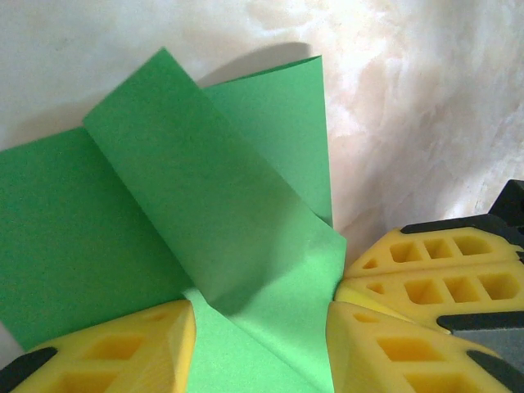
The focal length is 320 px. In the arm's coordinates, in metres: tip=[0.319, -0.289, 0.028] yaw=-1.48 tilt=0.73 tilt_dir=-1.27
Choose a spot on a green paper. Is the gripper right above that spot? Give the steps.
Green paper: pixel (235, 221)
Where the gripper would land: (252, 311)
Error right in the picture ≈ -0.005 m
Error up in the picture ≈ 0.031 m
Picture right, in the arm's axes = (cos(yaw), sin(yaw)) = (cos(-1.48), sin(-1.48)) = (0.091, -0.996)
Picture up, in the arm's axes = (-sin(yaw), cos(yaw)) = (0.996, 0.091)
Move = error right × picture right + error up × picture up = -0.005 × (0.091, -0.996) + 0.031 × (0.996, 0.091) = (0.030, 0.008) m
Goal = tip + move = (0.319, -0.289) + (0.030, 0.008) = (0.349, -0.281) m
Length of the move = √(0.030² + 0.008²) = 0.031 m
Lined up (within 0.02 m)? 0.031 ≥ 0.02, so no
